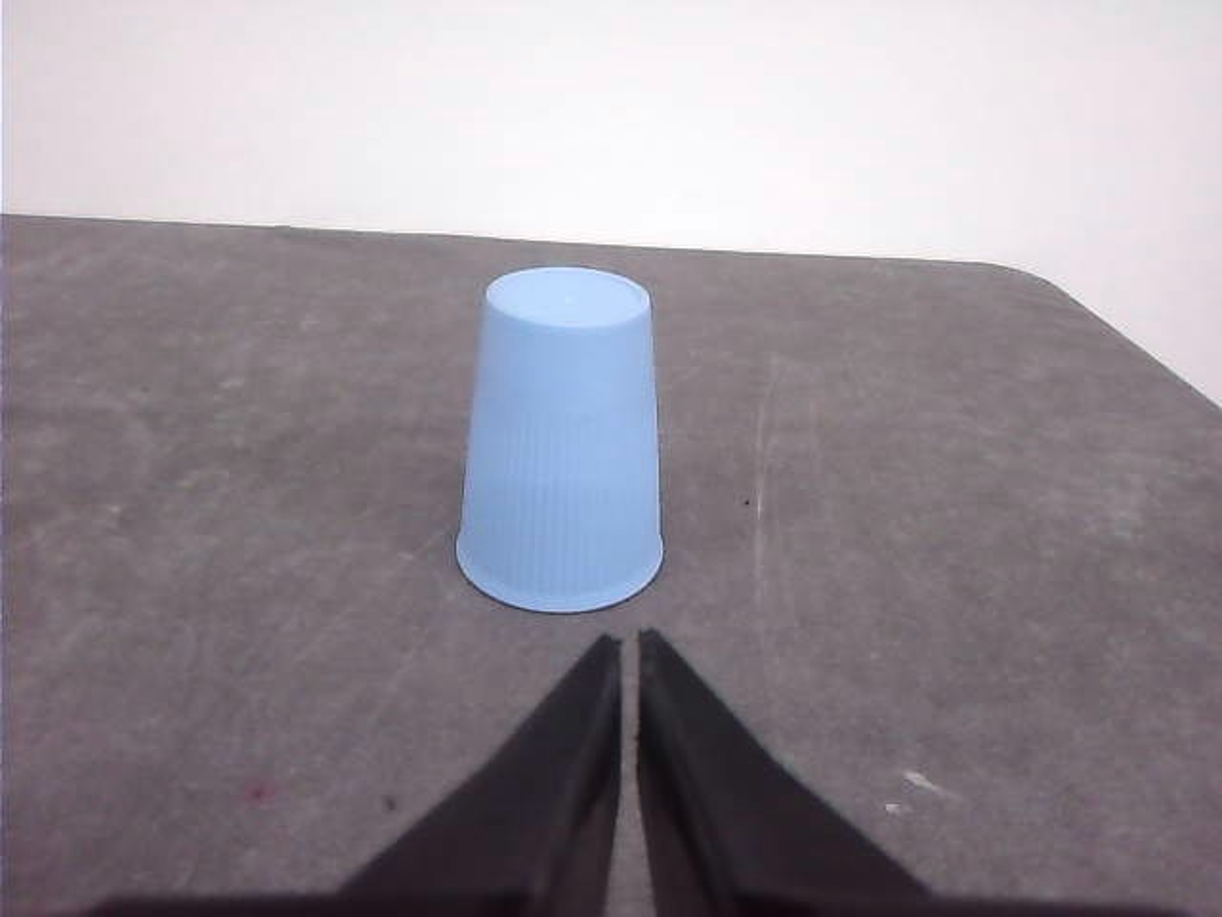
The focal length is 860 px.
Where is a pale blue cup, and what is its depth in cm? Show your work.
Position in the image: (562, 516)
Endpoints: (559, 268), (559, 612)
Span in the image = 612 - 268 = 344 px
Actual span: about 12.6 cm
Depth = focal length * actual span / span in the image = 860 * 12.6 / 344 = 31.5 cm
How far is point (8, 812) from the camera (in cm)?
23.3
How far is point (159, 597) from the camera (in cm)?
31.2
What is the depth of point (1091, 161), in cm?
68.0
